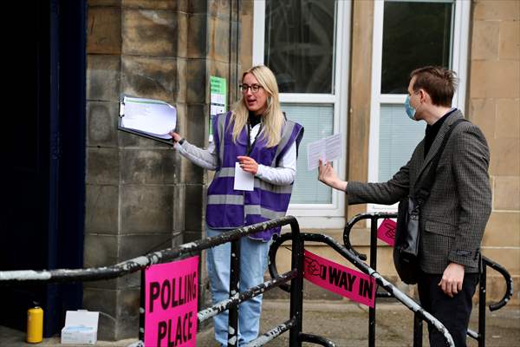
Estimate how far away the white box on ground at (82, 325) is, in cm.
608.2
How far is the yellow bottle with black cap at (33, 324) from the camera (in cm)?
605.9
